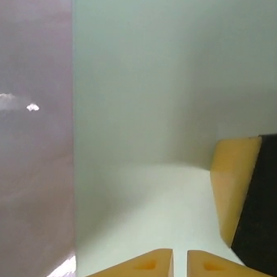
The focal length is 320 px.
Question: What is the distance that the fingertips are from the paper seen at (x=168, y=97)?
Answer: approximately 55 millimeters

